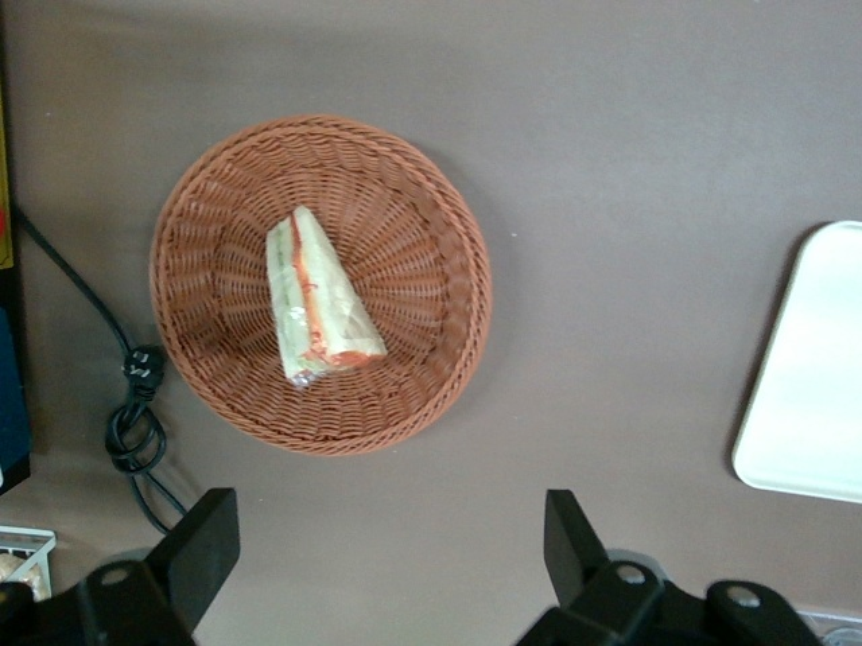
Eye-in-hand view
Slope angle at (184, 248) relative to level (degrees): 61
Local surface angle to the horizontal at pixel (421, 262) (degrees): 10
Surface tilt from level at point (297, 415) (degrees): 59
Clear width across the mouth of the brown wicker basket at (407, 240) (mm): 273
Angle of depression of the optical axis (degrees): 75
